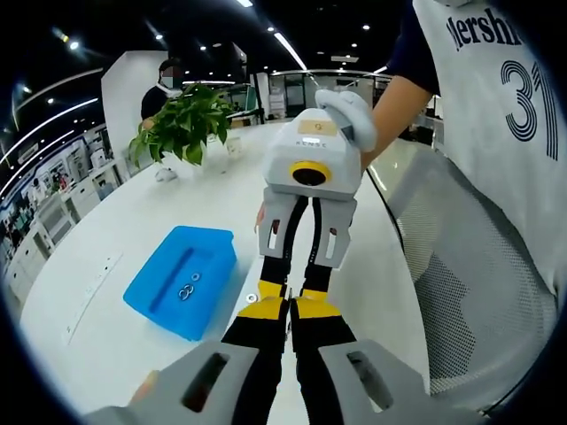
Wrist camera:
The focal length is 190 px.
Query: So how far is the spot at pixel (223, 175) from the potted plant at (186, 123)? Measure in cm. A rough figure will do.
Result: 22cm
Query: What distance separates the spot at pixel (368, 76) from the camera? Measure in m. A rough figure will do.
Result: 4.39m
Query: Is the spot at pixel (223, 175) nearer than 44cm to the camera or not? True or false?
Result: false
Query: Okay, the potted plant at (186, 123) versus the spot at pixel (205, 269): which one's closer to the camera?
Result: the spot at pixel (205, 269)
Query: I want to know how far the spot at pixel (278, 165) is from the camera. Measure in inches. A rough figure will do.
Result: 5in
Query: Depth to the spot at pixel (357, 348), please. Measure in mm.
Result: 51mm
